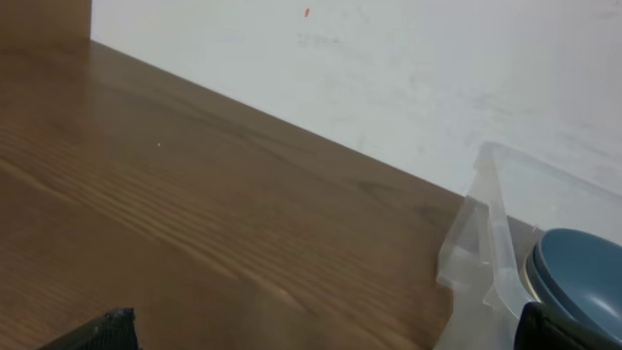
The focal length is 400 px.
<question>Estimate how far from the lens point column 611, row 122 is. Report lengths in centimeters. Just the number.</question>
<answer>52.3</answer>
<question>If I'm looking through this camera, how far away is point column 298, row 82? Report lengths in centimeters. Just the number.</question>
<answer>62.9</answer>
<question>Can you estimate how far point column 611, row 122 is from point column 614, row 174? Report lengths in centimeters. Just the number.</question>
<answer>7.7</answer>
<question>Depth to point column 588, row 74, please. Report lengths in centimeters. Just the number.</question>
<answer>50.8</answer>
